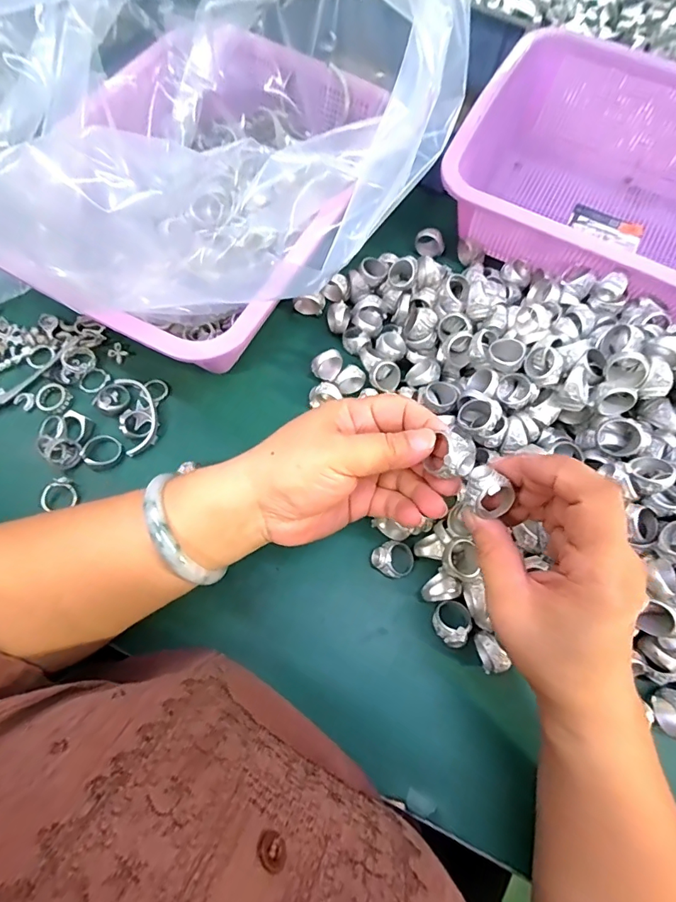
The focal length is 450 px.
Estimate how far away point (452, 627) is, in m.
0.293
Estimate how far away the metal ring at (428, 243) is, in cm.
41.4
